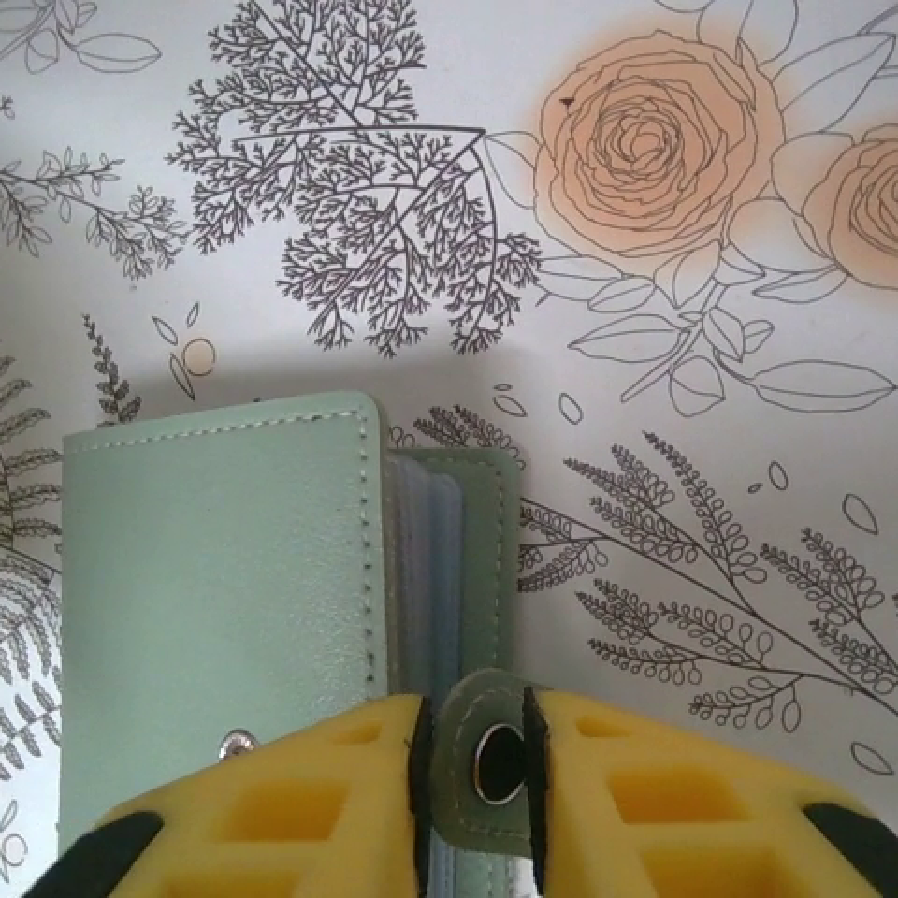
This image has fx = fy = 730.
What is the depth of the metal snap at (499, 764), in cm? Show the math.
Actual span: about 1.0 cm
Edge pixels: (499, 724), (499, 805)
Apparent span = 805 - 724 = 81 px
Depth = focal length * actual span / apparent span = 730 * 1.0 / 81 = 9.0 cm
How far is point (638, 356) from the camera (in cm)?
12.1
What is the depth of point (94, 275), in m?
0.148
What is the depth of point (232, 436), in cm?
11.1
